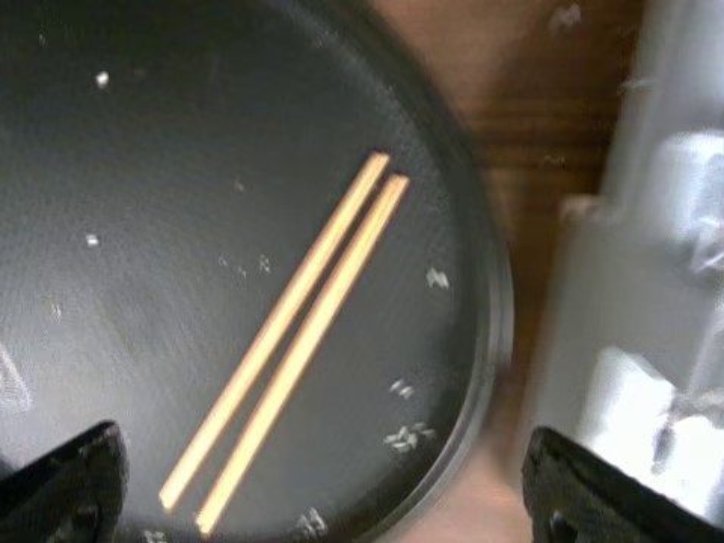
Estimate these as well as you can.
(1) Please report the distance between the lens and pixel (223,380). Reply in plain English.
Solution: That's 10.3 inches.
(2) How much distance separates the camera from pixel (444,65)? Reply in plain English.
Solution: It's 8.0 inches away.
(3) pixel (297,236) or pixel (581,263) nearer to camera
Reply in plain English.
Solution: That would be pixel (581,263).
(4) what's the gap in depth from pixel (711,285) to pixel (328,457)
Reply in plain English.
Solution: That's about 5.4 inches.
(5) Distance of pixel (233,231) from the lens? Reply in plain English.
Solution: 9.1 inches, roughly.
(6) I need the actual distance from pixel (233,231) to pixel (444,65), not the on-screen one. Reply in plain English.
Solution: ~4.7 inches
